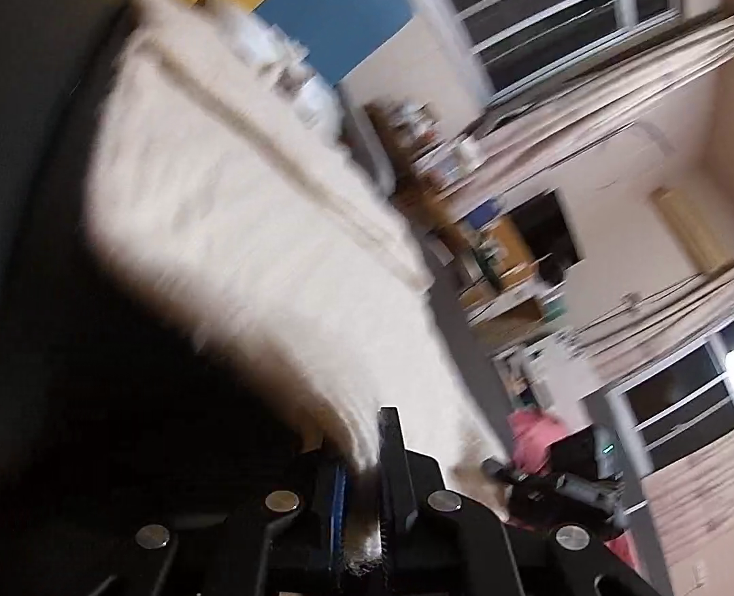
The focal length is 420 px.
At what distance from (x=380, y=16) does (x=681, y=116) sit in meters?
2.496

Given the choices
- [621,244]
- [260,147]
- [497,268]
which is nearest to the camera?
[260,147]

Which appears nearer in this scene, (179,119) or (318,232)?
(179,119)

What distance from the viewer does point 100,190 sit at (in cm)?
15.0

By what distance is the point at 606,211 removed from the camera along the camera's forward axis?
2836 millimetres

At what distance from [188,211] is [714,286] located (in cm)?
358.8

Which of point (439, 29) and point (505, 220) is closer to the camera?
point (439, 29)

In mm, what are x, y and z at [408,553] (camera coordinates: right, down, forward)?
(8, 48, 69)

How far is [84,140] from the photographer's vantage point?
16.6 centimetres

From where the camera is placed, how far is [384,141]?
1.594 m

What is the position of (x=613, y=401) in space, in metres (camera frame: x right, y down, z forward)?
(1.842, 0.763, 2.678)

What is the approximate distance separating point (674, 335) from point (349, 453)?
338.0 centimetres

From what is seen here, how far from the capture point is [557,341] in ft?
9.496

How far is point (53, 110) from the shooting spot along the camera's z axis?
162mm

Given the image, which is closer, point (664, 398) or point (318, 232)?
point (318, 232)

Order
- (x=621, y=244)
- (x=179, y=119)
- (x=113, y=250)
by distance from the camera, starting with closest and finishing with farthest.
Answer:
(x=113, y=250)
(x=179, y=119)
(x=621, y=244)

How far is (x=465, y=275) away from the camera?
2.033 m

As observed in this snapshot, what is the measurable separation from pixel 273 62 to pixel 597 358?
2924mm

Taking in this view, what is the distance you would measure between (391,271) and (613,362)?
2.932 m

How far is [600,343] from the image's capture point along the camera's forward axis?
2.821 metres

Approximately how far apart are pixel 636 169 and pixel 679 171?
67.9 centimetres

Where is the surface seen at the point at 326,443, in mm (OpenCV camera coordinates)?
(-11, 38, 104)

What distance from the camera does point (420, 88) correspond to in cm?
161.4
